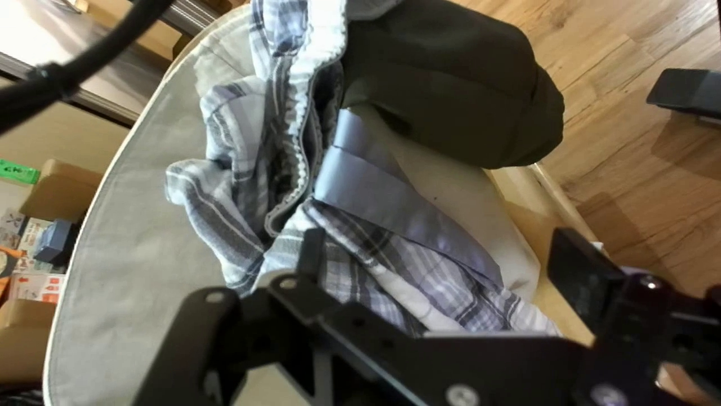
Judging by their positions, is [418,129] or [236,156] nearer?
[236,156]

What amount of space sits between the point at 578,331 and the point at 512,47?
33.5 cm

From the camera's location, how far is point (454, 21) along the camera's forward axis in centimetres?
30.2

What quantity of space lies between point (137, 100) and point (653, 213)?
2.243 m

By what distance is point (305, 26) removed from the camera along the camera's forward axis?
0.268 metres

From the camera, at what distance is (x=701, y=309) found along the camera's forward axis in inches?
4.42

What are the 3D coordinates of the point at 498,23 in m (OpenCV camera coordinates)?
(0.111, -0.148, 0.338)

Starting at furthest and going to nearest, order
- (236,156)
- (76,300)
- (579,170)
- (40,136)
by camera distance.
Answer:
(40,136) → (579,170) → (76,300) → (236,156)

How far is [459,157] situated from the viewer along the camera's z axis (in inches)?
13.33

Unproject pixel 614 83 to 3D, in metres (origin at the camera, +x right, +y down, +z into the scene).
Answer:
(0.619, -0.295, 1.017)

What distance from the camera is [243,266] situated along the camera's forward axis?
24.2 centimetres

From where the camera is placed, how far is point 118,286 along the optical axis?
0.466m

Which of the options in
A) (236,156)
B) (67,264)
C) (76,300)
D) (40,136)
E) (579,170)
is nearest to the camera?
(236,156)

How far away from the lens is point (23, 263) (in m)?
1.530

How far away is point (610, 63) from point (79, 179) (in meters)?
1.875

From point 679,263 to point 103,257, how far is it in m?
0.999

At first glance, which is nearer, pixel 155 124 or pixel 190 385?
pixel 190 385

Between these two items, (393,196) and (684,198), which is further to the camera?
(684,198)

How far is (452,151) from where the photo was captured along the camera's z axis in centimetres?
32.4

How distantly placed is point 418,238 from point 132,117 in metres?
2.178

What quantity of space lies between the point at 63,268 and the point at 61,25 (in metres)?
1.266

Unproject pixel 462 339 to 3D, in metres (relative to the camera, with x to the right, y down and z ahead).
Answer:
(0.023, 0.032, 0.096)

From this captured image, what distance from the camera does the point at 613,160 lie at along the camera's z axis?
97.4cm
